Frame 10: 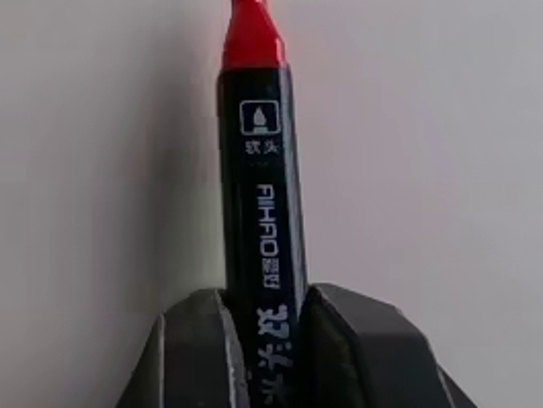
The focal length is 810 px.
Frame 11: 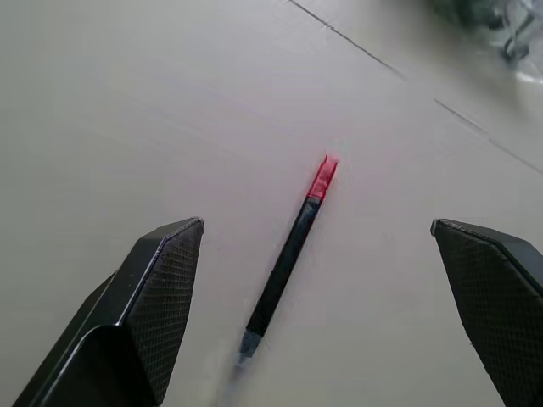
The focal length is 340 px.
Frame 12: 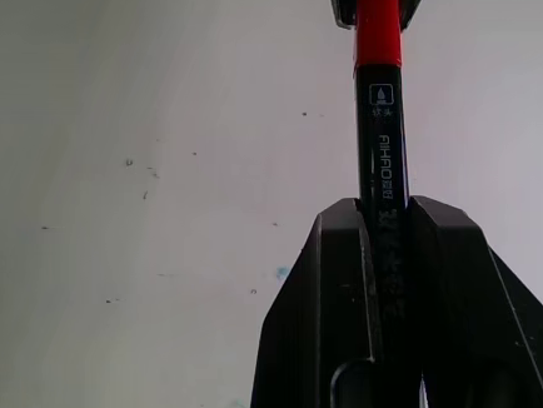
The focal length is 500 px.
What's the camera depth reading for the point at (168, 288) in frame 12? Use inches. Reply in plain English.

6.8 inches or so.

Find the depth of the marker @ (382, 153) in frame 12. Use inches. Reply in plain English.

It's 3.6 inches away.

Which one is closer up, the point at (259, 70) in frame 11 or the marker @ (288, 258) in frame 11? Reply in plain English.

That's the marker @ (288, 258) in frame 11.

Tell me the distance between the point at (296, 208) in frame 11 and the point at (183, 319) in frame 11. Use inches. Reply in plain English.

~4.9 inches

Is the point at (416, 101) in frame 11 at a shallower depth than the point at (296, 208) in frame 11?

No

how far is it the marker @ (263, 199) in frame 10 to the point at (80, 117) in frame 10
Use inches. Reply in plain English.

About 1.5 inches.

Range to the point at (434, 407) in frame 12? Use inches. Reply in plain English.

It's about 2.7 inches away.

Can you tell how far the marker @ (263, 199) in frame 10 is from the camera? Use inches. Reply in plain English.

I'd say 3.9 inches.

